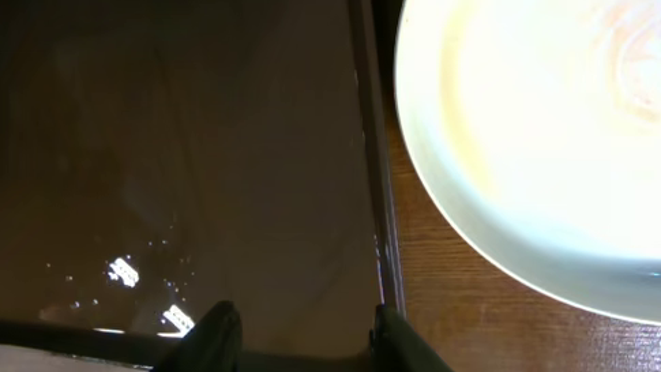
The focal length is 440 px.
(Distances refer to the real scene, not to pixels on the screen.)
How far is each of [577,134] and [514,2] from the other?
0.06m

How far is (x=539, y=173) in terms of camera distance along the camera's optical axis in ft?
0.63

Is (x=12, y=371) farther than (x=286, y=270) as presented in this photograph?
Yes

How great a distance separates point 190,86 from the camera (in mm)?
229

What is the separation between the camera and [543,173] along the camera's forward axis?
192 mm

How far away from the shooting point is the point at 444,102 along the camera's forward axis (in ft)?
0.61

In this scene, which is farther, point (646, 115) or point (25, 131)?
point (25, 131)

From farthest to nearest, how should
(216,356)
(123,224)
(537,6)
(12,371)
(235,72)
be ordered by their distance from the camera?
(12,371), (123,224), (235,72), (537,6), (216,356)

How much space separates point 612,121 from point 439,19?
0.259 feet

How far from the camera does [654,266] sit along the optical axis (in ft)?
0.62

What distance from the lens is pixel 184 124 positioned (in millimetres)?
237

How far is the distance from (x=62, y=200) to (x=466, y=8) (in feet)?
0.88

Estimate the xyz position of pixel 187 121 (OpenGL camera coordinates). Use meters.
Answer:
(-0.078, 0.035, -0.236)

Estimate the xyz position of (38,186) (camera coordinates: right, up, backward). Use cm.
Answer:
(-19.7, 0.0, -28.5)

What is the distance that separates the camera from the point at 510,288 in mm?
215

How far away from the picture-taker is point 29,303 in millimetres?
326

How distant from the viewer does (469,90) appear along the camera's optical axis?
7.30 inches

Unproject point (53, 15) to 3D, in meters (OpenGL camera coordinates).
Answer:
(-0.161, 0.099, -0.240)

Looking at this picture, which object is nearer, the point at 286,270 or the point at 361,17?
the point at 361,17

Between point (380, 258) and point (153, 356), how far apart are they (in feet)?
0.57

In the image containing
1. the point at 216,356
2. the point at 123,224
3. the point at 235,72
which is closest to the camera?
the point at 216,356

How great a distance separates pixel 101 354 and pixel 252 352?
0.12m

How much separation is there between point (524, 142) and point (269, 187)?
0.12 metres
